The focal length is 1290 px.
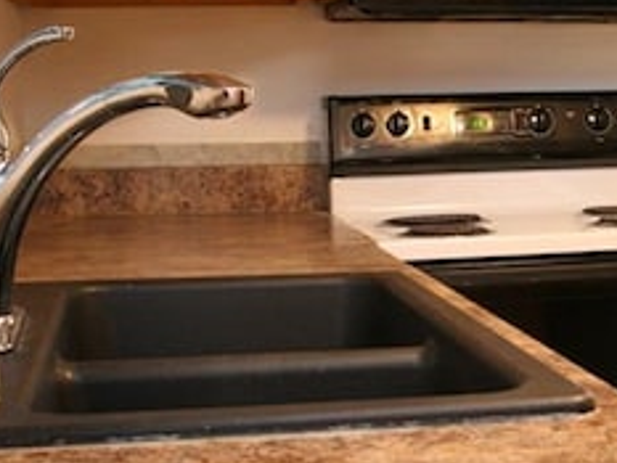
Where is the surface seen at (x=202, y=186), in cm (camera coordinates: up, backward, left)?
(10, -278, 22)

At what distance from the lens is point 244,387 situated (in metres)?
1.19

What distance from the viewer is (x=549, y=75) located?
2857mm

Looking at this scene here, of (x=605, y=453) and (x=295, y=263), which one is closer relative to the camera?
(x=605, y=453)

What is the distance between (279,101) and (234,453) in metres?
2.04

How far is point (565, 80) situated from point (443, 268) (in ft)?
2.79

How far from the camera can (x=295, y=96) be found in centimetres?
280

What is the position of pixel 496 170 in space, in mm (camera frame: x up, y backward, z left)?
(131, -2740, -403)

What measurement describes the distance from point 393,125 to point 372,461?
198 cm

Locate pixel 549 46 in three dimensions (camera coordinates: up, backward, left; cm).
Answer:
(42, -286, -54)

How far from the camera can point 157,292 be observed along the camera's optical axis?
60.6 inches

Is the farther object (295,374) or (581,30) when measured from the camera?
(581,30)

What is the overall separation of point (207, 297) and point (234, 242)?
541mm

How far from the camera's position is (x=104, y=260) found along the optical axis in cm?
182

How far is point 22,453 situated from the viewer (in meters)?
0.82

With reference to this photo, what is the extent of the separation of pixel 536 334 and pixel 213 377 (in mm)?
1161

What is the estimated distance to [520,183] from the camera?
2.76 meters

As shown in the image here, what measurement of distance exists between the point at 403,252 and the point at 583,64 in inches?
37.2

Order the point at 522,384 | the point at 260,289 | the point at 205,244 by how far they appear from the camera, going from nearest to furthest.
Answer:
the point at 522,384
the point at 260,289
the point at 205,244

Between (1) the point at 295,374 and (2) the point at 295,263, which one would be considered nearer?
(1) the point at 295,374

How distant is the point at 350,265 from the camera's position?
1657 mm

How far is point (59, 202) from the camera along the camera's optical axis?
8.97 feet

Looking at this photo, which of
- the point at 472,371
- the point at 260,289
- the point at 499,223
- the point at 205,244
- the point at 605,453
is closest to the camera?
the point at 605,453
